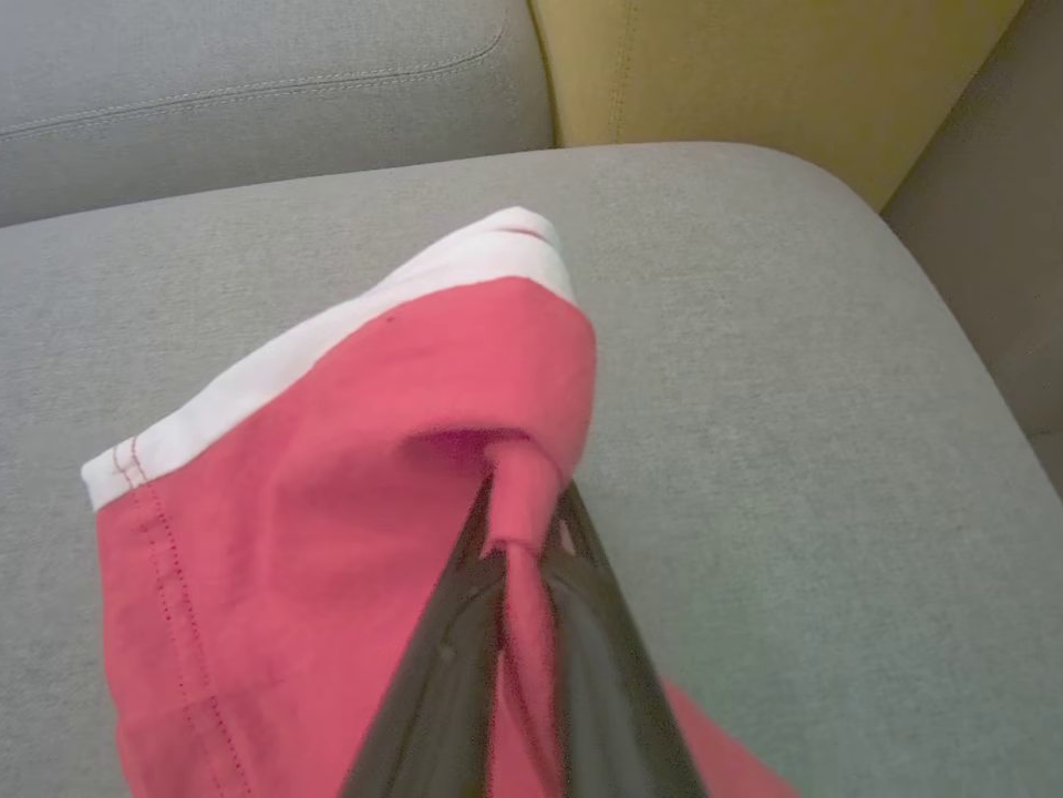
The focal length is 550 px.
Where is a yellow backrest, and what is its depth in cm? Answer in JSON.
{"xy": [822, 79], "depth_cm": 36.1}
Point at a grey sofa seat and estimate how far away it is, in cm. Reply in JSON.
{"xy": [866, 591], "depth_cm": 19.2}
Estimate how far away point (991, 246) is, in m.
0.437
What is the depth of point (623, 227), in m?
0.283
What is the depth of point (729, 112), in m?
0.382
